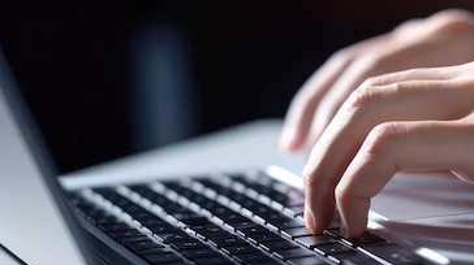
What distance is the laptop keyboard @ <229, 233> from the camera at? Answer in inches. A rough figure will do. The camera is 31 in from the laptop keyboard @ <229, 233>.
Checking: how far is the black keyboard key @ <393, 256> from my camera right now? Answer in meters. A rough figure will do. Approximately 0.72 m.
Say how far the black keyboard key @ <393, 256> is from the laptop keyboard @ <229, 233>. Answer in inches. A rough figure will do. 4 in or so.
